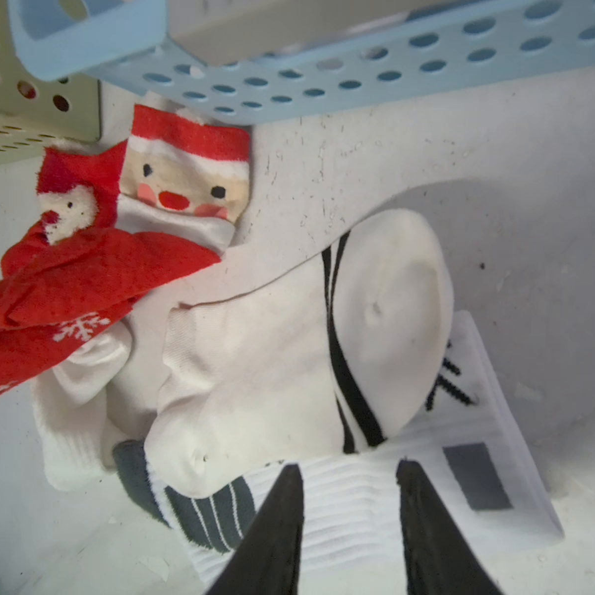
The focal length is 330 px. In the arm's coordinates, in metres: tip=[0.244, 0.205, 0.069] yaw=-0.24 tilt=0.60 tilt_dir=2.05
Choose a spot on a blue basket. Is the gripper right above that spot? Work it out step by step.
Blue basket: pixel (484, 42)
Spot straight below the gripper: (371, 453)
Offset right in the picture ≈ 0.033 m
Offset up in the picture ≈ 0.117 m
Picture right, in the arm's axes = (cos(yaw), sin(yaw)) = (cos(-0.24), sin(-0.24)) = (0.971, -0.238)
Picture up, in the arm's axes = (-sin(yaw), cos(yaw)) = (0.238, 0.971)
Move = offset right · picture right + offset up · picture up = 0.033 · (0.971, -0.238) + 0.117 · (0.238, 0.971) = (0.060, 0.106) m
Goal = tip + move = (0.244, 0.205) + (0.060, 0.106) = (0.304, 0.311) m
Length of the move = √(0.060² + 0.106²) = 0.122 m
Lined up (within 0.02 m)? 0.122 ≥ 0.02, so no
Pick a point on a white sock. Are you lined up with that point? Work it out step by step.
White sock: pixel (306, 364)
Spot straight below the gripper: (371, 453)
Offset right in the picture ≈ -0.036 m
Offset up in the picture ≈ 0.020 m
Picture right, in the arm's axes = (cos(yaw), sin(yaw)) = (cos(-0.24), sin(-0.24)) = (0.971, -0.238)
Picture up, in the arm's axes = (-sin(yaw), cos(yaw)) = (0.238, 0.971)
Move = offset right · picture right + offset up · picture up = -0.036 · (0.971, -0.238) + 0.020 · (0.238, 0.971) = (-0.030, 0.028) m
Goal = tip + move = (0.244, 0.205) + (-0.030, 0.028) = (0.214, 0.233) m
Length of the move = √((-0.030)² + 0.028²) = 0.041 m
Lined up (within 0.02 m)? 0.041 ≥ 0.02, so no
